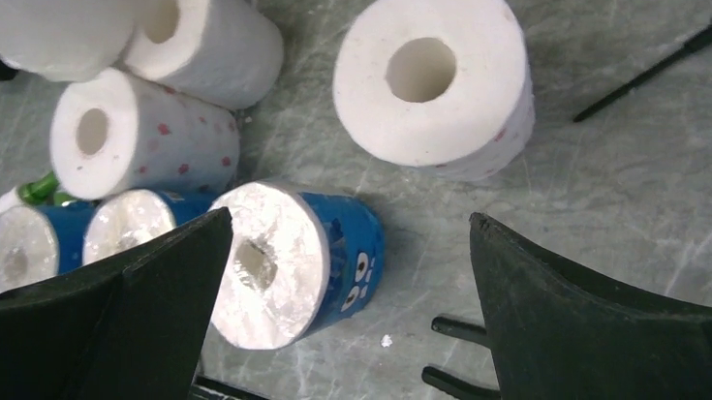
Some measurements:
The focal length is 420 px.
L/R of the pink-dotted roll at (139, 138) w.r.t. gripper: Left.
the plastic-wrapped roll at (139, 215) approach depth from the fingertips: 9.7 cm.
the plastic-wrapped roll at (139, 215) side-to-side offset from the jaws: Left 16.8 cm.
